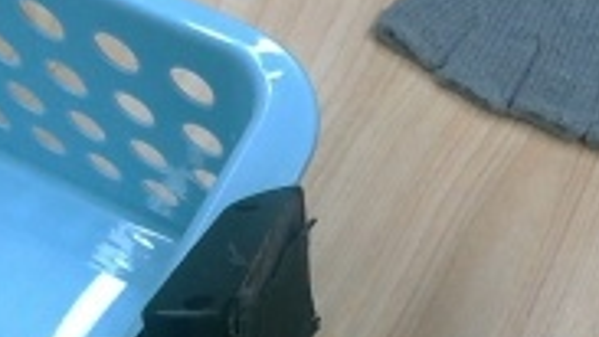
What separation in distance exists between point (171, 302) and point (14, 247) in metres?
0.129

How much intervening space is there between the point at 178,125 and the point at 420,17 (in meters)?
0.109

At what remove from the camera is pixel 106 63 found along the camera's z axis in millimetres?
142

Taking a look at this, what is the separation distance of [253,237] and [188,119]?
6.0 cm

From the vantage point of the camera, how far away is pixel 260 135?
110 mm

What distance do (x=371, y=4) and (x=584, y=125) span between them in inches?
3.11

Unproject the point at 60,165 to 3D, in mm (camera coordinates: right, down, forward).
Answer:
(-58, 0, 193)

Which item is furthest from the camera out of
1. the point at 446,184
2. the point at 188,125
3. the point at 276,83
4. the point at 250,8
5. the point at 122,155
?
the point at 250,8

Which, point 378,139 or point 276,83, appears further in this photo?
point 378,139

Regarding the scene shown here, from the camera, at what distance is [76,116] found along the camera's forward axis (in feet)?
0.543

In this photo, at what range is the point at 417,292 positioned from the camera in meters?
0.185

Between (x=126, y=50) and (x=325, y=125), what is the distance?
0.283 ft

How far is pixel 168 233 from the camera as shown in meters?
0.191

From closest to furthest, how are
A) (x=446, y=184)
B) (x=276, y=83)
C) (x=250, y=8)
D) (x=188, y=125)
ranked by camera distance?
(x=276, y=83) → (x=188, y=125) → (x=446, y=184) → (x=250, y=8)

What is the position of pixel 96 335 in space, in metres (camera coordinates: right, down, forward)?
(-0.048, 0.041, 0.181)

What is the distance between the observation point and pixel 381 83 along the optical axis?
221 millimetres

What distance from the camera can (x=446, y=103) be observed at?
21.6 cm

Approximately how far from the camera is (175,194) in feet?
0.566

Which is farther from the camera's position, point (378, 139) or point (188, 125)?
point (378, 139)

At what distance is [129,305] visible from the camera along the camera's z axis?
0.603 ft

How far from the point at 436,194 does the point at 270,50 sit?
9.6 centimetres

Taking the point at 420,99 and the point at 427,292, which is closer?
the point at 427,292

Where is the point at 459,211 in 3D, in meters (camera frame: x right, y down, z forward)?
(0.045, 0.012, 0.197)
